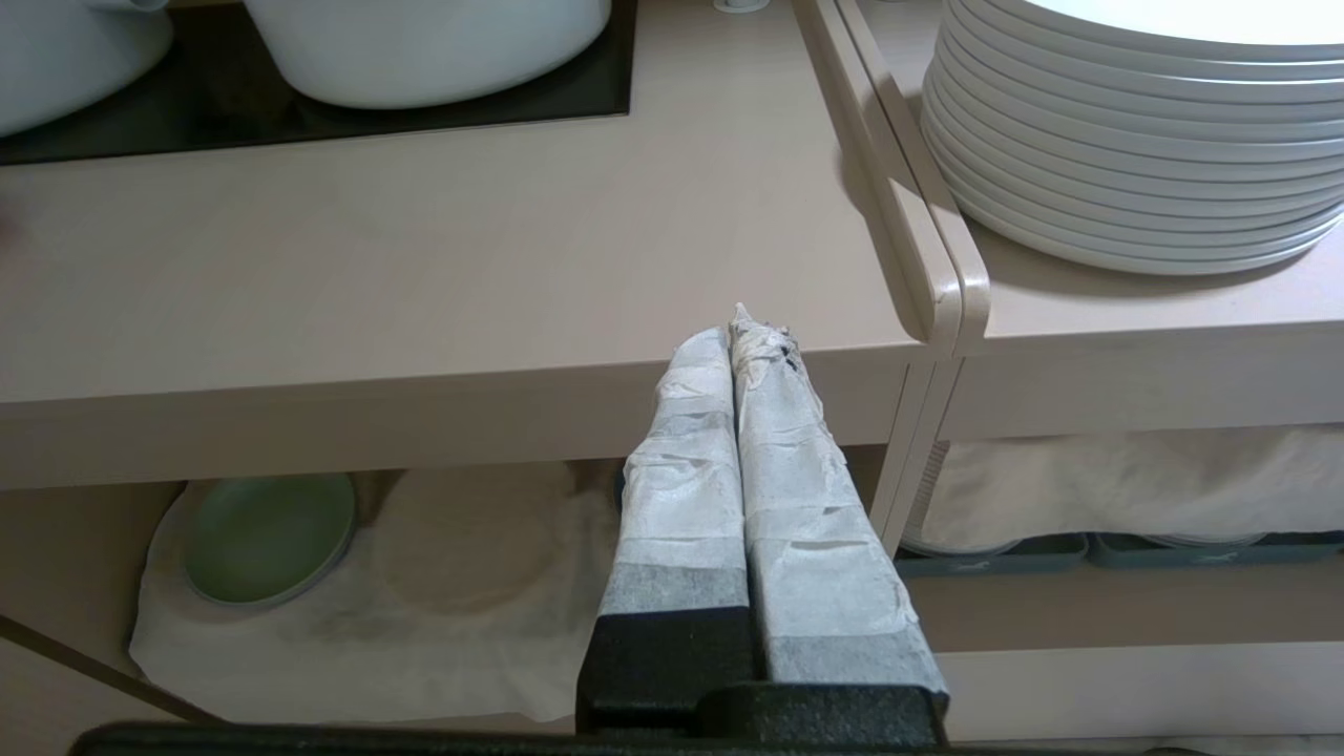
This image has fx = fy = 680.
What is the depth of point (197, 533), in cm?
76.0
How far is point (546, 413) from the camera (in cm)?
36.6
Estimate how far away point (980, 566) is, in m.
0.708
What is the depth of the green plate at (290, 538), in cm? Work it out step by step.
Real span ≈ 19.6 cm
Opposite edges: (184, 544), (353, 536)
Span in the image = sqrt((353 - 184)^2 + (544 - 536)^2) = 169 px
Depth = focal length * real span / span in the image = 680 * 19.6 / 169 = 78.9 cm
